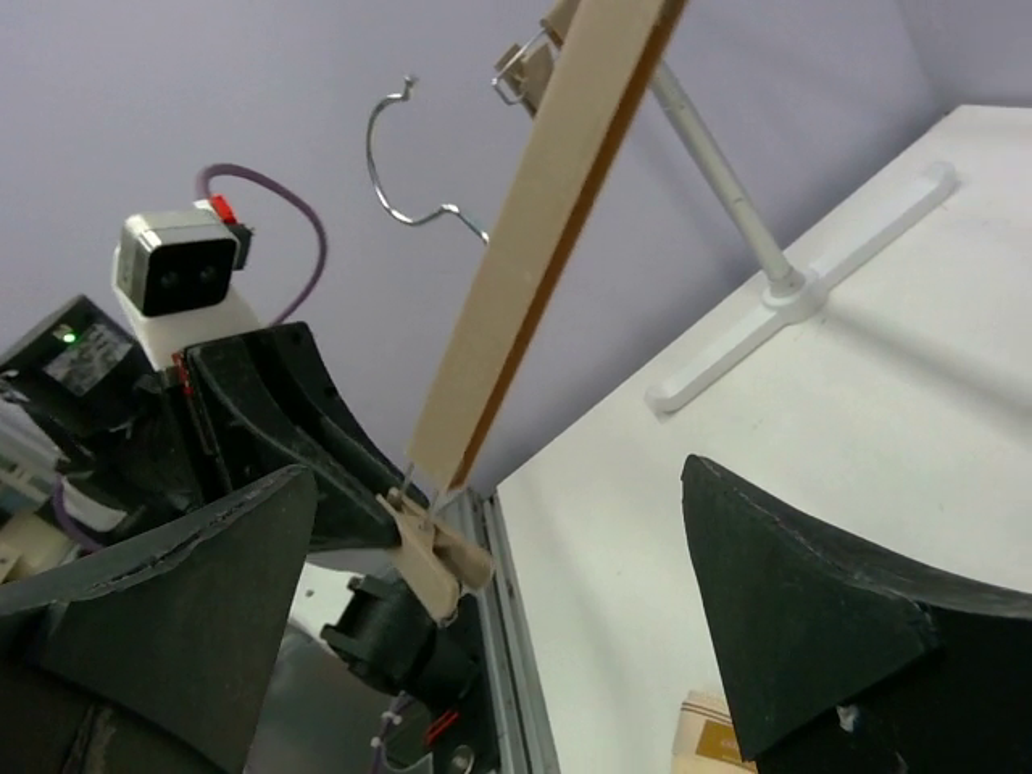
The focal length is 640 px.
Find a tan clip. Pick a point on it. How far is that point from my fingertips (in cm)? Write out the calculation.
Where the fingertips would meet: pixel (496, 474), depth ≈ 14.9 cm
Tan clip: pixel (436, 560), depth ≈ 25.2 cm
Forward = object depth - fingertip depth = 25.2 - 14.9 = 10.3 cm
Right of the fingertips ≈ -2.8 cm
Down from the fingertips ≈ 4.8 cm
Distance = sqrt(forward^2 + right^2 + down^2) = sqrt(10.3^2 + (-2.8)^2 + 4.8^2) = 11.7 cm
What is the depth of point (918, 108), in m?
0.732
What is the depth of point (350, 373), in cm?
76.5
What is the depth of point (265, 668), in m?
0.120
